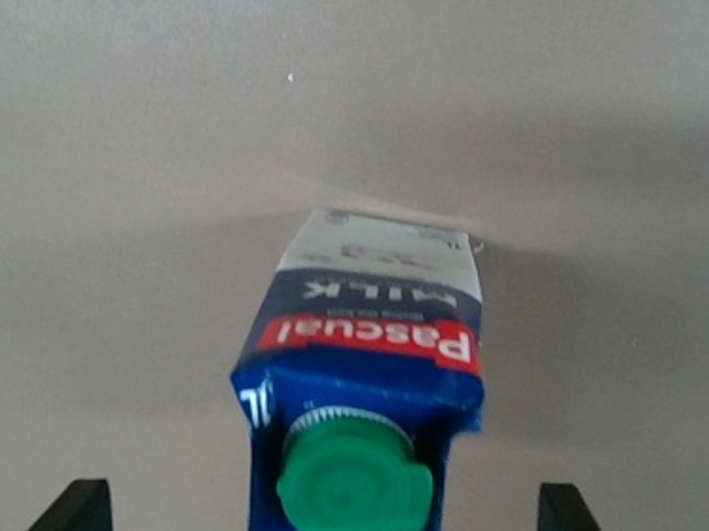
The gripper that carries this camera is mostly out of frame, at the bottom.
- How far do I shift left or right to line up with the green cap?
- right: 0.6 centimetres
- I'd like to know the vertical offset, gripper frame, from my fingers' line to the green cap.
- up: 0.9 centimetres
